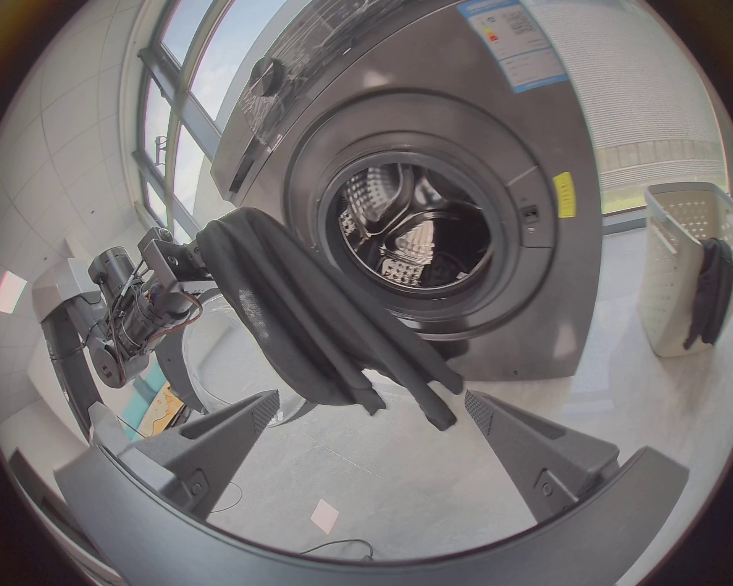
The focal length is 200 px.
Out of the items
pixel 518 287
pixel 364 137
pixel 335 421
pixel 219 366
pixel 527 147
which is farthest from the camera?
pixel 335 421

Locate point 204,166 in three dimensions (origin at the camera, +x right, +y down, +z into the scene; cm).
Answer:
(-134.9, -105.4, 118.0)

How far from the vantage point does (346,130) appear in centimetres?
20.8

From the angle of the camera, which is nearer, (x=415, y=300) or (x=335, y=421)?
(x=415, y=300)

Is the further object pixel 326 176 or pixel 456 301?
pixel 456 301

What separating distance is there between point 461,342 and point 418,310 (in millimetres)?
124

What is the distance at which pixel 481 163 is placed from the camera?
18.1cm

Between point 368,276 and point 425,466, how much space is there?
52.7cm

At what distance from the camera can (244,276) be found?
0.155 metres

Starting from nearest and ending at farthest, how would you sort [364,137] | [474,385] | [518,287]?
[364,137]
[518,287]
[474,385]

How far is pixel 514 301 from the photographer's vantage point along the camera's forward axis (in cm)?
28.7

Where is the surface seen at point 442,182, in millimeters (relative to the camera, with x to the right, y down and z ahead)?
(193, -284, 449)

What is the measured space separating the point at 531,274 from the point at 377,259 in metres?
0.464

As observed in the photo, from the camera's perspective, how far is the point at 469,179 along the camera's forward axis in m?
0.195

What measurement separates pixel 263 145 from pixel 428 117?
24.4 centimetres

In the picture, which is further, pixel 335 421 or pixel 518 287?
pixel 335 421

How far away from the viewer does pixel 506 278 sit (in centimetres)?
26.6

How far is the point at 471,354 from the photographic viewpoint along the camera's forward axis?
423 millimetres

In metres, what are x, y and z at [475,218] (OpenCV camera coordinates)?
(0.297, -0.206, 0.483)

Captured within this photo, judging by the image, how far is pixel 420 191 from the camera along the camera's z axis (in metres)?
0.494

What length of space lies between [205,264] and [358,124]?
0.232 m

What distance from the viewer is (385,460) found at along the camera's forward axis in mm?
479

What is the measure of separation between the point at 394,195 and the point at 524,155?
41.5 centimetres
